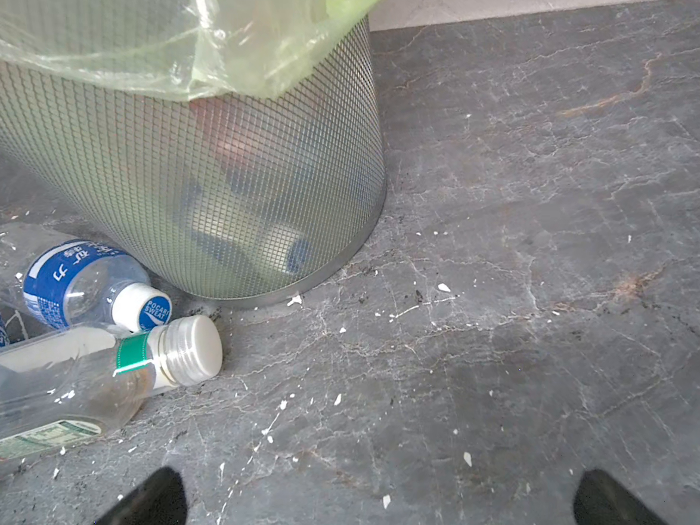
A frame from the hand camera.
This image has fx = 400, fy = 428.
Which direction of camera yaw, right or left, would take the white cap at 130,314 farther from the middle of the image?
Answer: right
Pushing the blue-labelled bottle at 71,280 leftward: does that bring it nearer the image centre?
Answer: no
